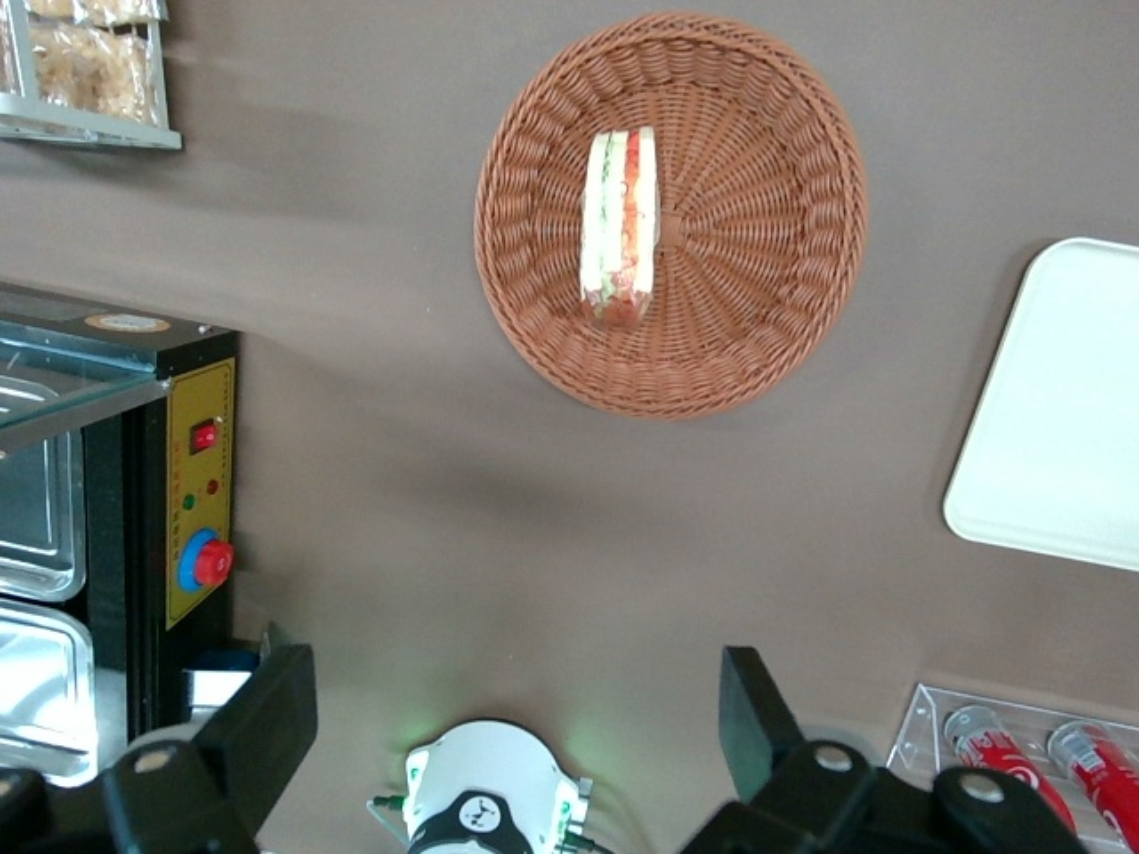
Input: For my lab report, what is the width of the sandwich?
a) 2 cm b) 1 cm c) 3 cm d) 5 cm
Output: d)
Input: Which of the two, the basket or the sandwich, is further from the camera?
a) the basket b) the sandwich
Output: a)
